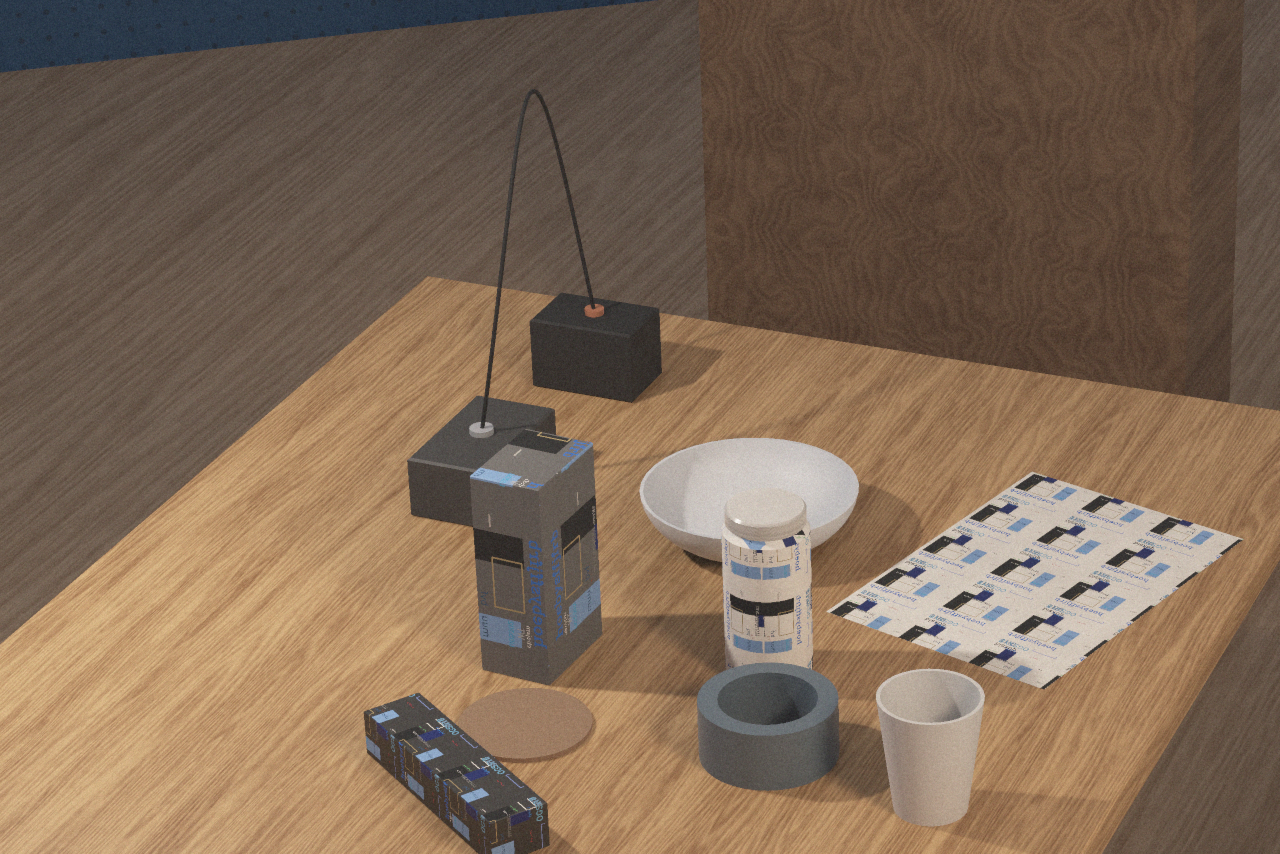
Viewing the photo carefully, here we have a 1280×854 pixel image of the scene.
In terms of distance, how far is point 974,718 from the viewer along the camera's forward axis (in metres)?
2.719

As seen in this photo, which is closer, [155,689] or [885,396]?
[155,689]

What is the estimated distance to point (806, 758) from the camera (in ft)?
9.201

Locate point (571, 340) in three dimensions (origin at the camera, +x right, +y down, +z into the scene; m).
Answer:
(-0.062, -0.078, 3.390)

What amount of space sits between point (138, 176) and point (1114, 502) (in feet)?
8.598

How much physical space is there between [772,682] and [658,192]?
101.31 inches

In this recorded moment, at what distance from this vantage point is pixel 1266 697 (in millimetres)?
4094

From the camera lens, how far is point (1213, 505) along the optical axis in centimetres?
318.0

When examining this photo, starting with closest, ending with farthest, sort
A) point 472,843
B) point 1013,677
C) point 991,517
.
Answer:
point 472,843 < point 1013,677 < point 991,517

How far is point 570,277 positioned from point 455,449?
1952mm

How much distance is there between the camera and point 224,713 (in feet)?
9.638

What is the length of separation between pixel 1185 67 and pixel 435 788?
156.4 centimetres

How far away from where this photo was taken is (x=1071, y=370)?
13.845 ft

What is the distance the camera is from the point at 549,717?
2.906 m

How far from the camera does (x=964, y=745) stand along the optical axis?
2725 mm

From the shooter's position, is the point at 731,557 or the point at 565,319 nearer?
the point at 731,557

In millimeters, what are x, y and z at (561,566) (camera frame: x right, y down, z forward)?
(-61, 109, 2935)
